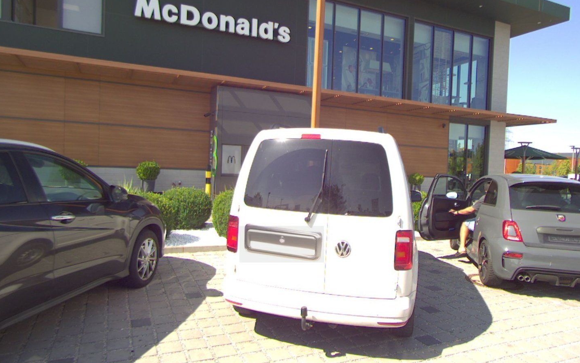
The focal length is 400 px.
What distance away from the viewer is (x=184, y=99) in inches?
550

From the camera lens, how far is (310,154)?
3.23 meters

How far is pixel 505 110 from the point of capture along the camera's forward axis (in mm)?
18287

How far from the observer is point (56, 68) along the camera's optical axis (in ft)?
40.5

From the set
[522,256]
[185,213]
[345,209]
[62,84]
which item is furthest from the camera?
[62,84]

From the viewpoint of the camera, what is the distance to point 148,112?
13534 mm

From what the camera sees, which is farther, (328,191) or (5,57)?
(5,57)

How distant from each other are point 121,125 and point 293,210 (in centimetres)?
1158

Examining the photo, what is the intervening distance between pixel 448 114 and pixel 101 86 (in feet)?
49.1

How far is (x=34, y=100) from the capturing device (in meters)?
12.2

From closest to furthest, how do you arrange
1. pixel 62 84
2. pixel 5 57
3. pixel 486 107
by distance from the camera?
pixel 5 57
pixel 62 84
pixel 486 107

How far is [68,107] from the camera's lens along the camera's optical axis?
41.2ft

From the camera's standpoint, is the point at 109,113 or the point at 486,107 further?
the point at 486,107

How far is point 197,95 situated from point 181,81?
711 mm

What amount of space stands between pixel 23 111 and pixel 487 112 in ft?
60.4

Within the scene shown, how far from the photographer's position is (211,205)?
7303mm

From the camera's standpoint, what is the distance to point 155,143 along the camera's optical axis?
538 inches

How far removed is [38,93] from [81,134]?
163 centimetres

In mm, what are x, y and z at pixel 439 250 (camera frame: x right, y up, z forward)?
(2717, -1199, 7270)

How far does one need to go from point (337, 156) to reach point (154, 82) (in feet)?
39.0

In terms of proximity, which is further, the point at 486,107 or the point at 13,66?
the point at 486,107

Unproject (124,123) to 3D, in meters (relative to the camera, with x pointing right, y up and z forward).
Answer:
(-5.44, 1.83, 13.23)

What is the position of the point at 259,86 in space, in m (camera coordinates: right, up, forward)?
(-1.07, 3.21, 14.13)
